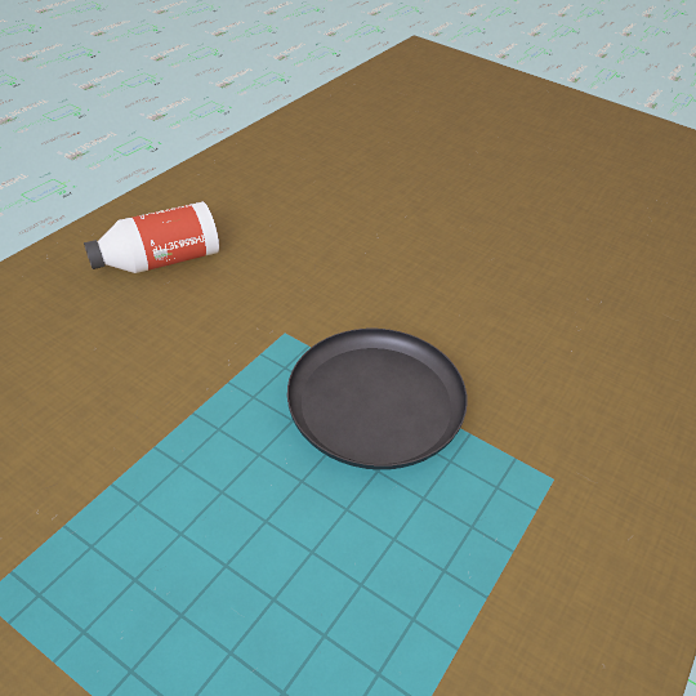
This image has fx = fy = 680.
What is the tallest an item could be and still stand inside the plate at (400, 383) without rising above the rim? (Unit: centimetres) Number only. 1.6
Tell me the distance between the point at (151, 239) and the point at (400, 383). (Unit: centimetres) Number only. 31.5
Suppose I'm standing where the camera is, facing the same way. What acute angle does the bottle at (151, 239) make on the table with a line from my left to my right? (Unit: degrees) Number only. 27
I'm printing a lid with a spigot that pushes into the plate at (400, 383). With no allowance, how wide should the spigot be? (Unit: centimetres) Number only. 17.0
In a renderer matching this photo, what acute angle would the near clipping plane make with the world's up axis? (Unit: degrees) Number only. 46
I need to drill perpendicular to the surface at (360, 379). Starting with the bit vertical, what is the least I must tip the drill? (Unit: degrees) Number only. 0
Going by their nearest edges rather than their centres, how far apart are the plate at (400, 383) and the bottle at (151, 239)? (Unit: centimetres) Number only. 18.9
